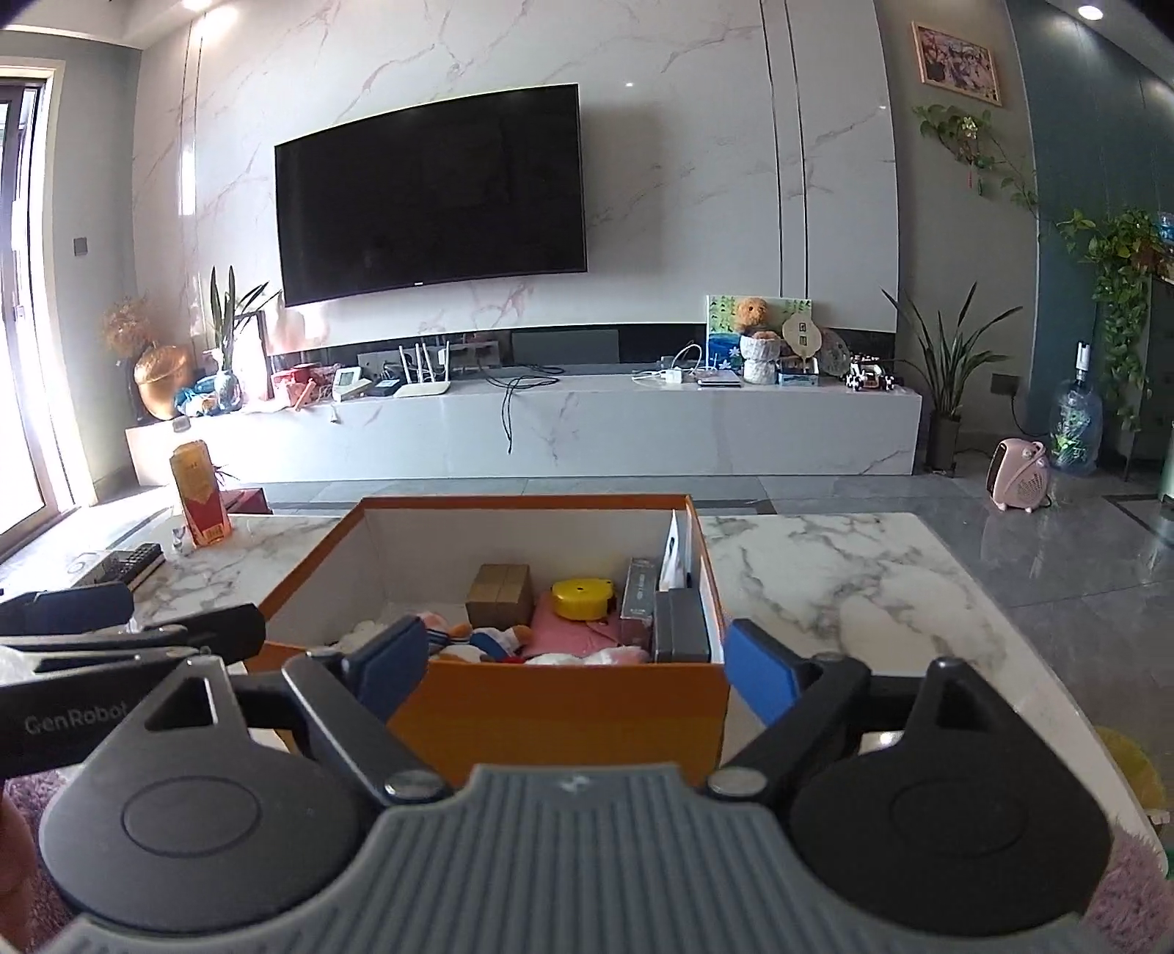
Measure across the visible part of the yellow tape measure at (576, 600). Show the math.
Actual size: about 5.1 cm
Edges: (550, 600), (613, 600)
Size in pixels = 613 - 550 = 63 px
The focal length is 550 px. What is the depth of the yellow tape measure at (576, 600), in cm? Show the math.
Distance = focal length * actual size / size in pixels = 550 * 5.1 / 63 = 44.5 cm
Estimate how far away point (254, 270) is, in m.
1.921
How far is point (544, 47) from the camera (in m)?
1.508
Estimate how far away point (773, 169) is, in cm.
164.3
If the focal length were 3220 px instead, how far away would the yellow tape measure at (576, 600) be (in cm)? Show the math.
Distance = focal length * actual size / size in pixels = 3220 * 5.1 / 63 = 260.7 cm
